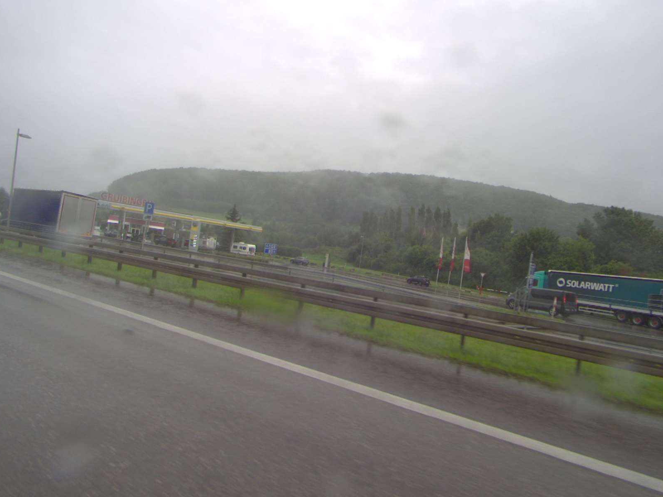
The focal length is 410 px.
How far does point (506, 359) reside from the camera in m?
7.37

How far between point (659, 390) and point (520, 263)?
77457 mm

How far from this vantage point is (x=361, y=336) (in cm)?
834

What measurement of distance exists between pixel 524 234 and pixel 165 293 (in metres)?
79.6

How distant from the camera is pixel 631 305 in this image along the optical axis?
34641mm

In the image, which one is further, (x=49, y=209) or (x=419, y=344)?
(x=49, y=209)

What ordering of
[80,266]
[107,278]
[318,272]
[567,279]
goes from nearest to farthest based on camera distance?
[107,278]
[80,266]
[318,272]
[567,279]

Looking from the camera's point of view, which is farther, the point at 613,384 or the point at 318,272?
the point at 318,272

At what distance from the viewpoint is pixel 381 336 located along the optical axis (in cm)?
819

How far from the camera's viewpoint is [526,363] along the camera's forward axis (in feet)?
24.9

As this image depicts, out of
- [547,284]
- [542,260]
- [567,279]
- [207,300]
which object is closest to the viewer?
[207,300]

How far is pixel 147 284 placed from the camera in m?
12.3

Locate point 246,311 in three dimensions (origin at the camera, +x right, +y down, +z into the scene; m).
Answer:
(-2.08, 1.49, 10.03)

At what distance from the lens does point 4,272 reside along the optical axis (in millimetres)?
11033

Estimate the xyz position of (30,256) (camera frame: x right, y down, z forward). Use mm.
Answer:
(-11807, 324, 16344)

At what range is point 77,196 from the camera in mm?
31127

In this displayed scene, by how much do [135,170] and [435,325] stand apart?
61.0ft

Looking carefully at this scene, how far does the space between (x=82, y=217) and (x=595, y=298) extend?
44.7m

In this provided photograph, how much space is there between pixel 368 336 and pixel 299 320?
5.75ft

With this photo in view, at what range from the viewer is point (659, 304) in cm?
3264

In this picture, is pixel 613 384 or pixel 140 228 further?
pixel 140 228

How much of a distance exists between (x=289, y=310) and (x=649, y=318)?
36.9 m

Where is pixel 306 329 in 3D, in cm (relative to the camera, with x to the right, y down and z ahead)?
(-53, 170, 893)
